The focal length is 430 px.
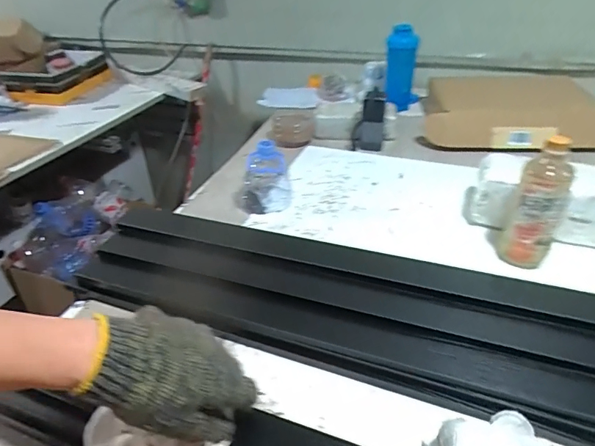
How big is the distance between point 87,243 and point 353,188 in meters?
1.028

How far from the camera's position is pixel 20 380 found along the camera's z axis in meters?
0.275

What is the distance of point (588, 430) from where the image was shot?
1.451 feet

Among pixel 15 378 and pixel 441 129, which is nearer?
pixel 15 378

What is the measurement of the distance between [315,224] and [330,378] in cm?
32.8

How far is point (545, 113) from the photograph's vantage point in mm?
1104

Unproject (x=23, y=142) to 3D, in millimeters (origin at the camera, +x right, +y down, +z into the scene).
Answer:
(-842, -248, 1328)

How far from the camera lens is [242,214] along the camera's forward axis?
2.791 feet

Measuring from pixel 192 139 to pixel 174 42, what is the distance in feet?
1.364

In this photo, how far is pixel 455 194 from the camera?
0.852m

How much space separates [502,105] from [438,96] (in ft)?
0.567

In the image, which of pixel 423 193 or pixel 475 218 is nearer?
pixel 475 218

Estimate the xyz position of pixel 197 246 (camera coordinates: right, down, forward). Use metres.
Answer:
(-0.158, 0.036, 0.680)

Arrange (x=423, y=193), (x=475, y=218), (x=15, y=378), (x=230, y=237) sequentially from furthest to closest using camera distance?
(x=423, y=193) > (x=475, y=218) > (x=230, y=237) > (x=15, y=378)

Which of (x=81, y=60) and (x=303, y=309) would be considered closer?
(x=303, y=309)

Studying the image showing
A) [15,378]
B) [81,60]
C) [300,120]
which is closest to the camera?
[15,378]

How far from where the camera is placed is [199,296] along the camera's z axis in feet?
2.127

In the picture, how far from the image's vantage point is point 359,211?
0.812m

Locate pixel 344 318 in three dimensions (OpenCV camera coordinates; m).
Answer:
(0.062, 0.125, 0.560)

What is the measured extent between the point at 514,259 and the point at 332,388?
37.2cm

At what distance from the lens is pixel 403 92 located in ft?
4.101

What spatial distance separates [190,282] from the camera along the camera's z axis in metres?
0.648

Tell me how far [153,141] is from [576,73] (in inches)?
66.19
